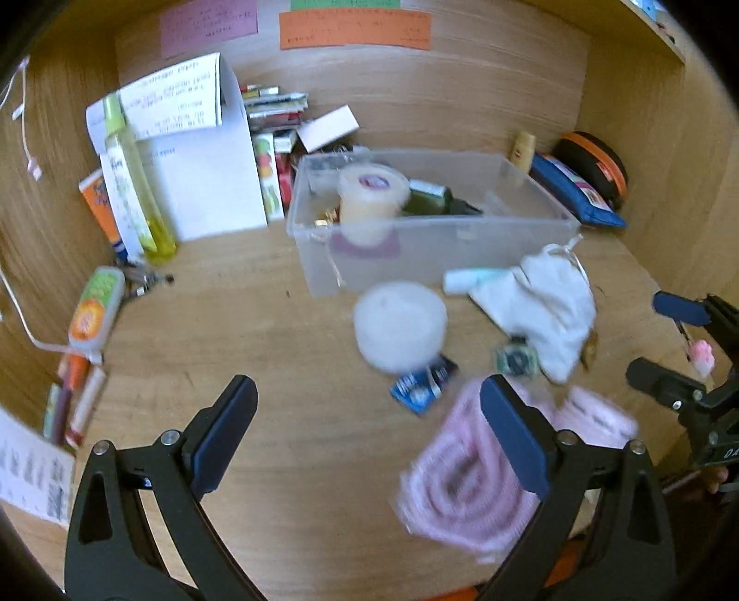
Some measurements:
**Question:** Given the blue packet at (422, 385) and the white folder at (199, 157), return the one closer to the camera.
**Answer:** The blue packet, I think.

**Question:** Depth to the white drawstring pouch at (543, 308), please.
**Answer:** Approximately 19.6 centimetres.

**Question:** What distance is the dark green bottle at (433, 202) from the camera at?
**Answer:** It's 29.6 centimetres away.

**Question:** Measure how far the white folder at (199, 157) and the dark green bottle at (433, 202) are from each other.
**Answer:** Roughly 26.7 centimetres.

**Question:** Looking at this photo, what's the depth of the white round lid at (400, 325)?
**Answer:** Estimated at 18.4 centimetres.

